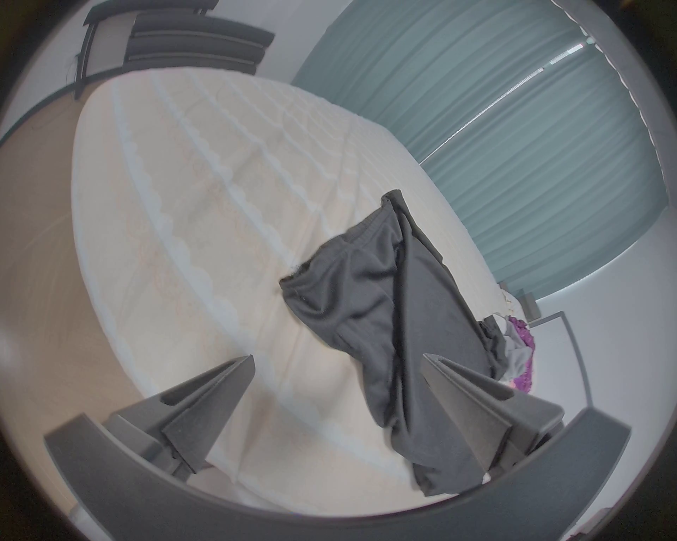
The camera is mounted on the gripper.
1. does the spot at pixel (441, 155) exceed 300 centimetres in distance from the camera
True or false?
False
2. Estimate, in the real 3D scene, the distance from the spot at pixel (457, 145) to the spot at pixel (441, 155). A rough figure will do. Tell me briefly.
They're about 15 centimetres apart.
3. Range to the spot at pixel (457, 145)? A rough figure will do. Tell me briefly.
I'd say 107 centimetres.
